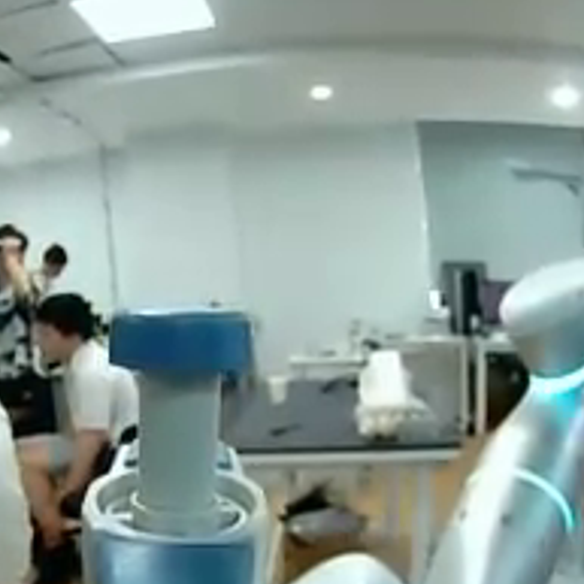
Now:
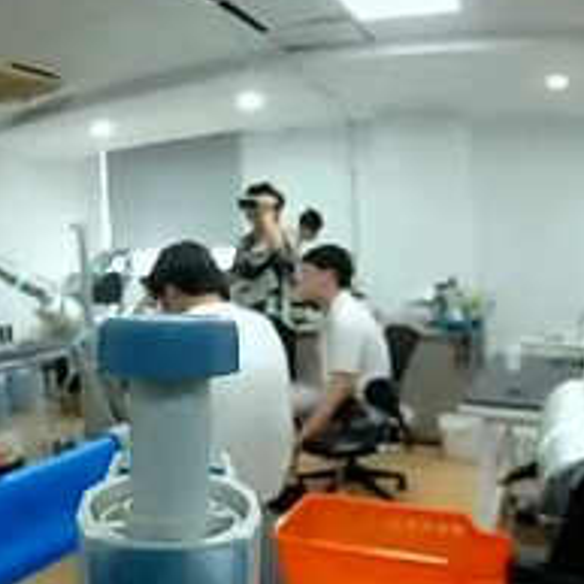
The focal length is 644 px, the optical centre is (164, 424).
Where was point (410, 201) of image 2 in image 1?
[167, 227]
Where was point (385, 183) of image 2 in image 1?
[142, 210]
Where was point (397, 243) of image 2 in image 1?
[156, 272]
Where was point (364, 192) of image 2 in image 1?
[120, 222]
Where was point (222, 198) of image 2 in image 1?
out of view
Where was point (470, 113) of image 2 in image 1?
[229, 132]
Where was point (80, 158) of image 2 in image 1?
out of view
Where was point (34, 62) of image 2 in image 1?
out of view
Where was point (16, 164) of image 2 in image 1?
out of view
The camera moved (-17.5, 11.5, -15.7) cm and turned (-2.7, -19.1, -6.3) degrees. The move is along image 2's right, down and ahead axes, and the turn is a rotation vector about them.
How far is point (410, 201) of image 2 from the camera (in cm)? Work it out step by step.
In image 1: (167, 227)
Lens distortion: too large to triangulate
Depth by eye ≈ 472.0 cm
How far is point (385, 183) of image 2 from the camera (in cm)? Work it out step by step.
In image 1: (142, 210)
Lens distortion: too large to triangulate
Depth by eye ≈ 478.2 cm
